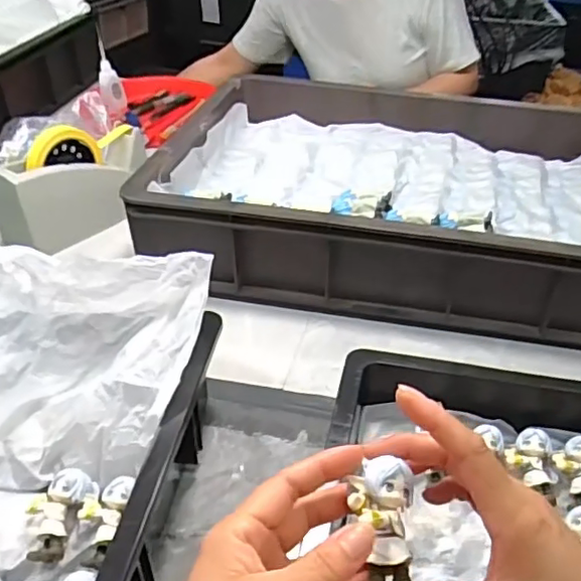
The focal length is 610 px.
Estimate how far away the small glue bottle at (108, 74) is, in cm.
99.5
